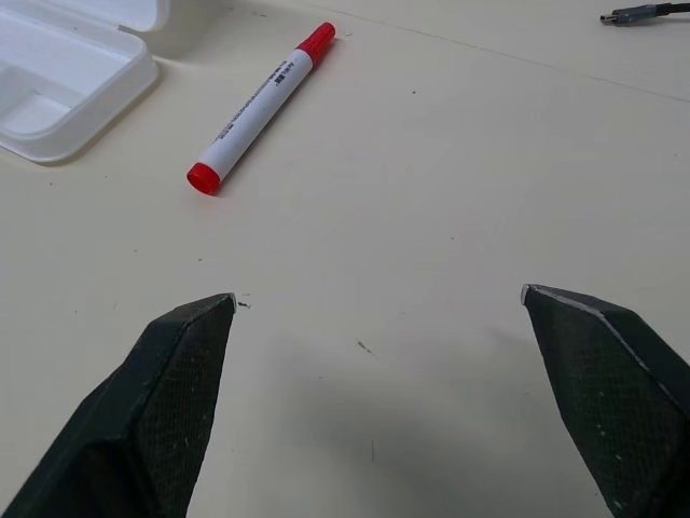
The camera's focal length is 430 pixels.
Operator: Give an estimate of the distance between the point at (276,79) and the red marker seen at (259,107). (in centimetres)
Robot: 2.1
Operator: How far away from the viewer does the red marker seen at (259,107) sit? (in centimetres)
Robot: 19.8
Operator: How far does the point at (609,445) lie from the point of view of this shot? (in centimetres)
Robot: 7.1
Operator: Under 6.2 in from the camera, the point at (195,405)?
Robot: Yes.
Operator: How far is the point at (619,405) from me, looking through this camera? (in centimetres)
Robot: 6.9
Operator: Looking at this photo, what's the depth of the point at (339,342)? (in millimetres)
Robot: 136
